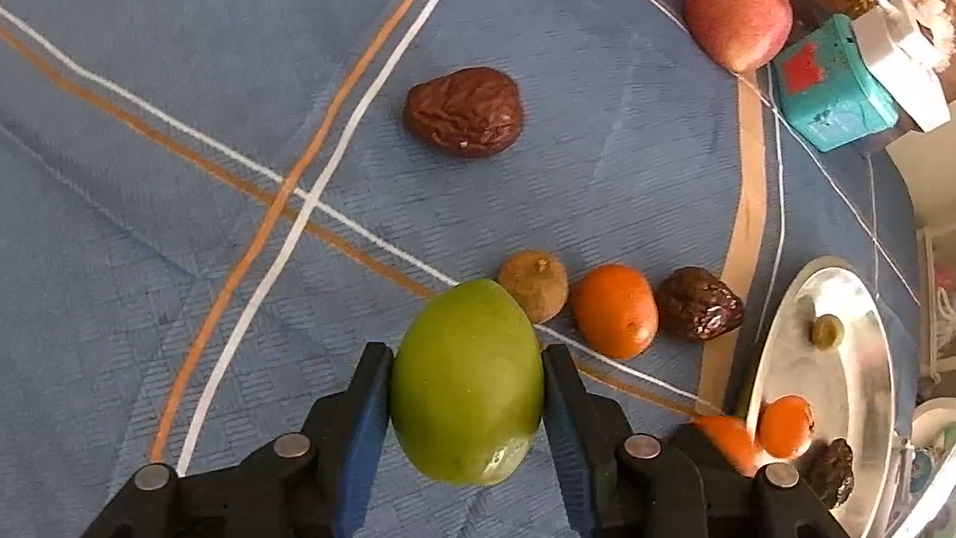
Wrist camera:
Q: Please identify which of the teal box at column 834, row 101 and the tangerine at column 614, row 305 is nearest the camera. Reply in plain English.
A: The nearer to the camera, of the teal box at column 834, row 101 and the tangerine at column 614, row 305, is the tangerine.
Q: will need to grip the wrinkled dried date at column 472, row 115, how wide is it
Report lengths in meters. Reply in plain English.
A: The wrinkled dried date at column 472, row 115 measures 0.044 meters across.
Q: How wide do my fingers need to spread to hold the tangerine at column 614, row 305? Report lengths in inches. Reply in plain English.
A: The true width of the tangerine at column 614, row 305 is 1.2 inches.
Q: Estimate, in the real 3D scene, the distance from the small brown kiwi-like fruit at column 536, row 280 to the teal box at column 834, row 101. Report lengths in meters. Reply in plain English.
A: Straight-line distance, the small brown kiwi-like fruit at column 536, row 280 to the teal box at column 834, row 101: 0.287 meters.
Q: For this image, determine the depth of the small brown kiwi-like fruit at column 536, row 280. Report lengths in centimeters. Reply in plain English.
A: From the lens, the small brown kiwi-like fruit at column 536, row 280 is about 16.1 centimeters away.
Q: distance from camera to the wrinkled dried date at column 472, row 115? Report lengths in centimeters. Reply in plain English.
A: Along the camera's viewing axis, the wrinkled dried date at column 472, row 115 is 16.5 centimeters out.
